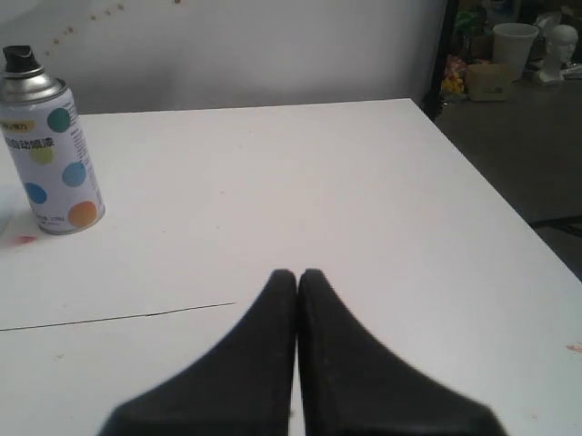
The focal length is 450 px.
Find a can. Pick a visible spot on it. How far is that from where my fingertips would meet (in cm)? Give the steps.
Where the fingertips would meet: at (295, 326), depth: about 12.0 cm
Can: at (52, 150), depth: about 38.2 cm
Forward = object depth - fingertip depth = 38.2 - 12.0 = 26.2 cm
Right of the fingertips: about -20.3 cm
Down from the fingertips: about -7.6 cm
Total distance = sqrt(forward^2 + right^2 + down^2) = sqrt(26.2^2 + (-20.3)^2 + (-7.6)^2) = 34.0 cm
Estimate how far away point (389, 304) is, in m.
0.359
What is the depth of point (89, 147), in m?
0.579
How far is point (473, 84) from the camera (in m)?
2.914
